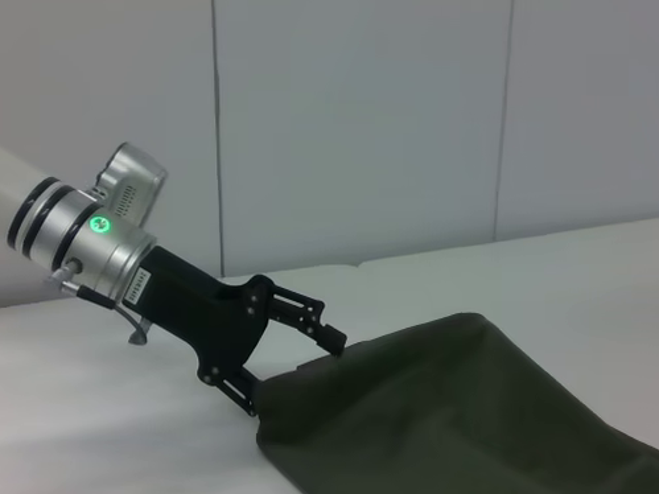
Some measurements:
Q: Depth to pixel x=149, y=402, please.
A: 61.5 cm
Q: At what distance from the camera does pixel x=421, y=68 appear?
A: 96.7 cm
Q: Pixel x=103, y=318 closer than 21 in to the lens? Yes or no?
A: No
